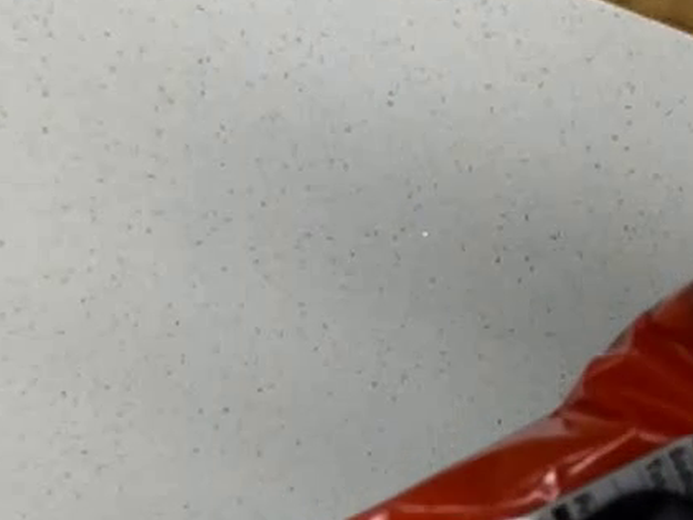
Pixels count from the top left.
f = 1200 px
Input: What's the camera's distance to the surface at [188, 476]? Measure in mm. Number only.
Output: 645
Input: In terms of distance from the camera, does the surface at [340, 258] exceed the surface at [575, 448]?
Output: yes
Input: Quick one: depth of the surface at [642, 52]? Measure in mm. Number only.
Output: 548
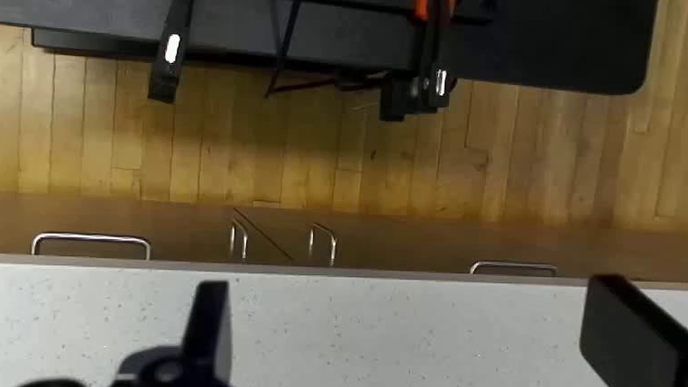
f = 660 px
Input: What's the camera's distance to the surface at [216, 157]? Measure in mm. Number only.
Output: 1353
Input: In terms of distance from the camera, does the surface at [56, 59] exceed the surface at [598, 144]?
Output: no
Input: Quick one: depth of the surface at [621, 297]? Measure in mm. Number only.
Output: 149
